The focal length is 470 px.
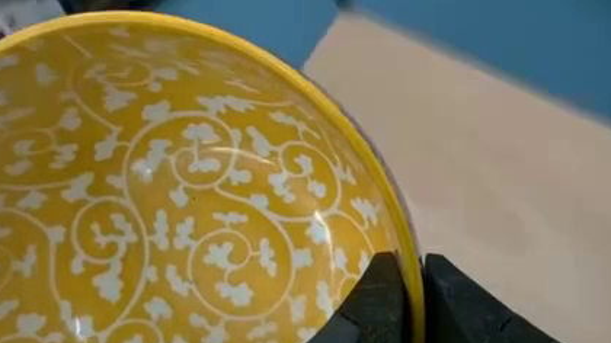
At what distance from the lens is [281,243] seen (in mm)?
136

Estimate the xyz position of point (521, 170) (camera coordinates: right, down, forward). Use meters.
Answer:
(0.097, 0.000, 0.202)

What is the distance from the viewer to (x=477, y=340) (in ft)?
0.203

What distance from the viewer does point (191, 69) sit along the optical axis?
0.116 meters

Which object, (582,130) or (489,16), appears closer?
(582,130)

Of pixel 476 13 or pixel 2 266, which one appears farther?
pixel 476 13

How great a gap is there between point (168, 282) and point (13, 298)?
0.038m

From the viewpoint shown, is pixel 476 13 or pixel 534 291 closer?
pixel 534 291

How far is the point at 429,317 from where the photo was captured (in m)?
0.081

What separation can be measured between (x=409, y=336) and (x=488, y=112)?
0.530ft

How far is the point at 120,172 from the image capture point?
13.8cm

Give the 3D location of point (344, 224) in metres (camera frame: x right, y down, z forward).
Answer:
(0.011, 0.014, 0.126)

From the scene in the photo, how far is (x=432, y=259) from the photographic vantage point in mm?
99

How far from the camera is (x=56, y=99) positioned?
0.120 meters

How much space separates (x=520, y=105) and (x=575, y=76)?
0.187 feet

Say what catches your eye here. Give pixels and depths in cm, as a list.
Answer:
- board (581, 207): 18.8 cm

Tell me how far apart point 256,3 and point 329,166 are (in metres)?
0.261

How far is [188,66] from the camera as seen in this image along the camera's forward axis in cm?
11.5
